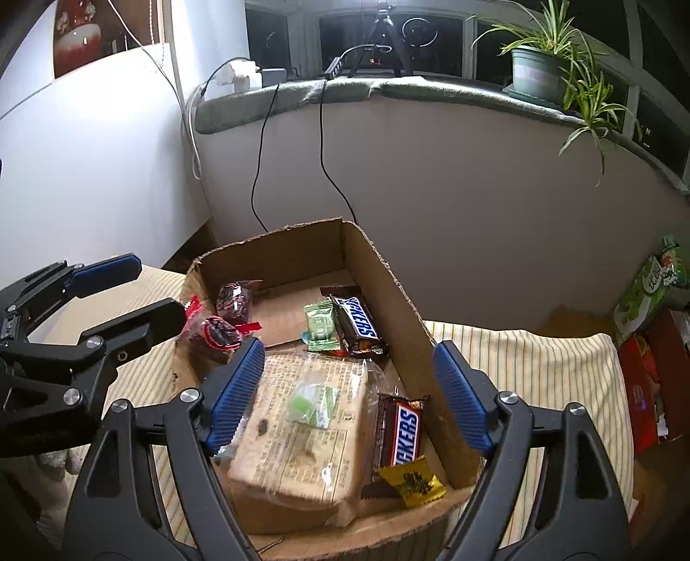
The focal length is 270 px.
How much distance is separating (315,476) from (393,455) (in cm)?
4.7

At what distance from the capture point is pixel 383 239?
1.836 ft

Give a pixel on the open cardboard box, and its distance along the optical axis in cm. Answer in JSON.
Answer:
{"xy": [380, 276], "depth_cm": 21.9}

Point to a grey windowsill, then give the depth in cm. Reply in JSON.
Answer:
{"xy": [431, 92], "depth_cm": 33.6}

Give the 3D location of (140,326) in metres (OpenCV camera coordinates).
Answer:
(-0.087, 0.022, 0.085)

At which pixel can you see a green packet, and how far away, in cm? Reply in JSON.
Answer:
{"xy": [320, 322], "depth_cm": 21.4}

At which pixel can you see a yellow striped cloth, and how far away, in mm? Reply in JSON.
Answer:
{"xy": [530, 367], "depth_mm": 188}

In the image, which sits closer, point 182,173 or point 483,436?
point 483,436

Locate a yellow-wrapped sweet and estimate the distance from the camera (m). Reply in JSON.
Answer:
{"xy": [411, 480], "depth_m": 0.116}

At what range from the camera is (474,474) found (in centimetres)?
10.5

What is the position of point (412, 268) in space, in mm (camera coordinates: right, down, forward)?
(147, -10, 589)

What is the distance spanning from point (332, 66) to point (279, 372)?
48.4 centimetres

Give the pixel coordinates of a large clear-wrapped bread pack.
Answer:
[301,436]

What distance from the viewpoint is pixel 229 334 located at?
18.7 centimetres

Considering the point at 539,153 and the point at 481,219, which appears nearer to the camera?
the point at 539,153

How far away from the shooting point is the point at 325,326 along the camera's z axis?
0.211m

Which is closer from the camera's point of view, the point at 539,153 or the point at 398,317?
the point at 398,317

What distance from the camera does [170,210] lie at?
20.91 inches

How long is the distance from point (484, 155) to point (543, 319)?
0.480m

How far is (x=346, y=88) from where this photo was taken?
1.205 ft

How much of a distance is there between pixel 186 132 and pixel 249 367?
2.181 feet

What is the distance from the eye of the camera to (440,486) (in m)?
0.118

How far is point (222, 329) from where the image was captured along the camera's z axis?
0.185 meters
